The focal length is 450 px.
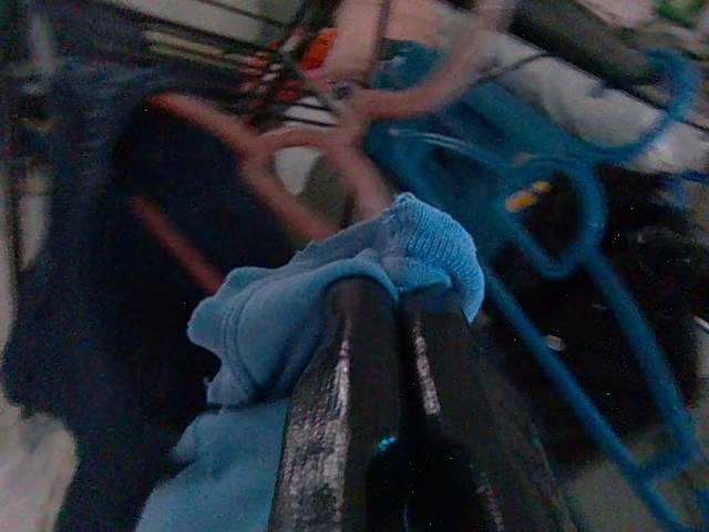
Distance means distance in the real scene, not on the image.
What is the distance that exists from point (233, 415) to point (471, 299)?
69mm

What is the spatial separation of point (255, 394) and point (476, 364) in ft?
0.215

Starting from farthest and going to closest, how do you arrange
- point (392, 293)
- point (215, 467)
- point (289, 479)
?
point (215, 467)
point (392, 293)
point (289, 479)

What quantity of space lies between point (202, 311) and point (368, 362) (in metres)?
0.084

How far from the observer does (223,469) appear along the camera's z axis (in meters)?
0.113

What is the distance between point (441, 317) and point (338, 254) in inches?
1.99

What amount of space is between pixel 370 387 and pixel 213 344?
75 millimetres

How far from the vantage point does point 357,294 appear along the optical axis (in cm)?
8.2

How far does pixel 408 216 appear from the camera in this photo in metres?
0.096

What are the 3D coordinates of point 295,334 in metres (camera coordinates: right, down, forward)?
(-0.014, 0.015, 0.102)

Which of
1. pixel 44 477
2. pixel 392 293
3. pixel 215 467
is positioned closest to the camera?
pixel 392 293

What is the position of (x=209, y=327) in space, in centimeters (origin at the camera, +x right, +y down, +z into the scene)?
(-4.2, 1.7, 12.8)

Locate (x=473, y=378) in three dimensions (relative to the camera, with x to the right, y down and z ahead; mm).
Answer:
(17, 16, 64)

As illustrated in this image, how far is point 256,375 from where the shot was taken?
11.1cm

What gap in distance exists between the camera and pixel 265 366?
0.357 ft

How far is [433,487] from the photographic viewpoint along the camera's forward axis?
6.0 cm

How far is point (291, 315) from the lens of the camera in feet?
0.331

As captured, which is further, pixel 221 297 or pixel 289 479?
pixel 221 297

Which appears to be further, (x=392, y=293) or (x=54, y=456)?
(x=54, y=456)

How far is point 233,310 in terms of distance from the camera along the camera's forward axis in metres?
0.118

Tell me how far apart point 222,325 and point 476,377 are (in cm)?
7.9

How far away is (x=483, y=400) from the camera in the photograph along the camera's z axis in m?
0.061

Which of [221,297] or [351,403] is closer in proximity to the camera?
[351,403]
